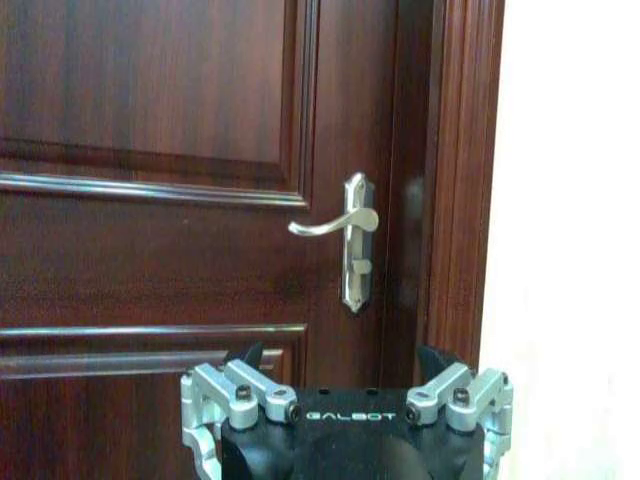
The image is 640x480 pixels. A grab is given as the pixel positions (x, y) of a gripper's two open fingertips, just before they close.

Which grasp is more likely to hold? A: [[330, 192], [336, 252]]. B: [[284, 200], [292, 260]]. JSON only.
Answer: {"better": "A", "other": "off_balance"}

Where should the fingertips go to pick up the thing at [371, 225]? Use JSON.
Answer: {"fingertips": [[329, 205], [330, 242]]}

